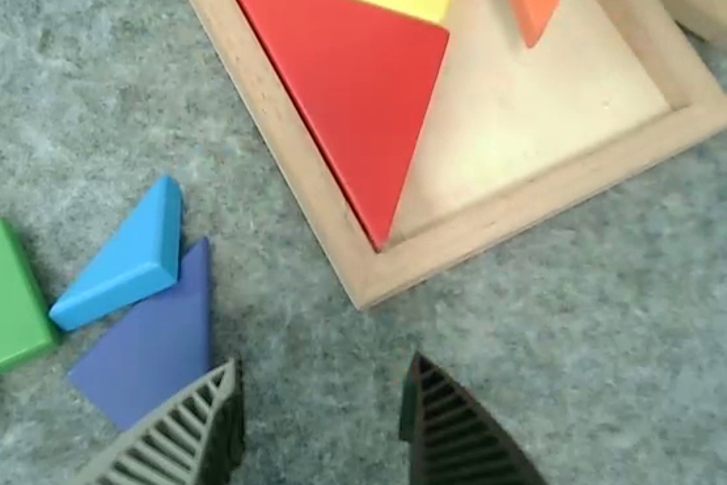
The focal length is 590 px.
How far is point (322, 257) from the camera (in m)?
0.16
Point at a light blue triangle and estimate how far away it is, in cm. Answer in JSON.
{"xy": [138, 264], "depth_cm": 13.9}
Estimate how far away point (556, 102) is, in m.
0.17
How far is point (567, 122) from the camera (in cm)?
17.5
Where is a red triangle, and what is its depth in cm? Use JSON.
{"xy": [358, 63], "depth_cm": 15.6}
